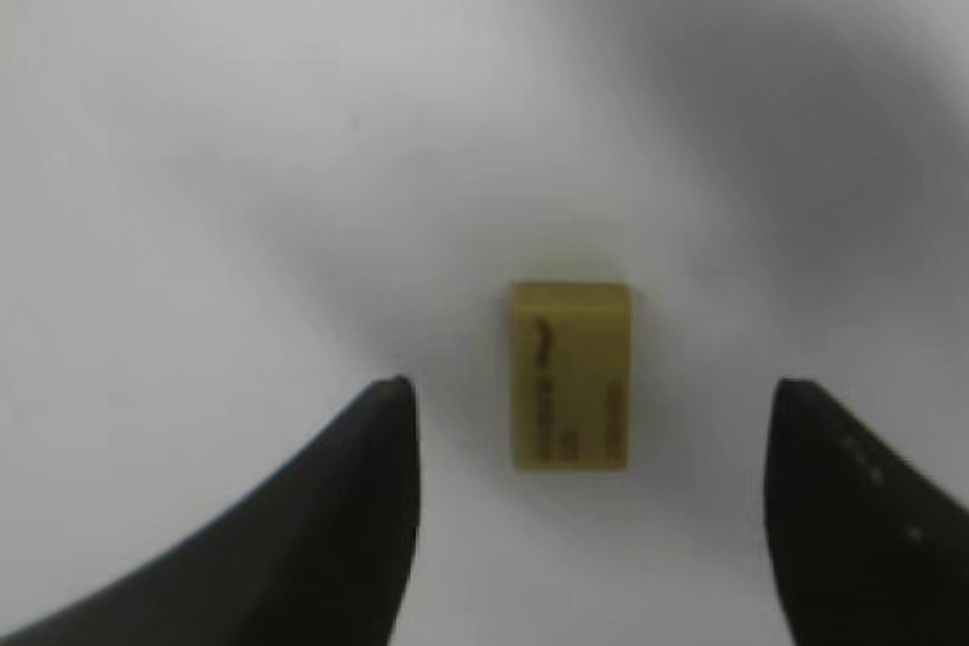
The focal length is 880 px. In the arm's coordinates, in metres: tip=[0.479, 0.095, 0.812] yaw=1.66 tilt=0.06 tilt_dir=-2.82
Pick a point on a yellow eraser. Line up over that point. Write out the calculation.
Yellow eraser: at (573, 377)
Where the gripper would land: (587, 342)
Gap right in the picture: about -0.002 m
Gap up in the picture: about -0.007 m
Picture right, in the arm's axes = (cos(yaw), sin(yaw)) = (cos(1.66), sin(1.66)) = (-0.089, 0.996)
Picture up, in the arm's axes = (-sin(yaw), cos(yaw)) = (-0.996, -0.089)
Move = gap right * picture right + gap up * picture up = -0.002 * (-0.089, 0.996) + (-0.007) * (-0.996, -0.089) = (0.007, -0.001) m
Target = tip + move = (0.479, 0.095) + (0.007, -0.001) = (0.486, 0.094) m
Length of the move = sqrt(0.007^2 + (-0.001)^2) = 0.007 m
Lined up before moving (within 0.02 m)? 0.007 < 0.02, so yes
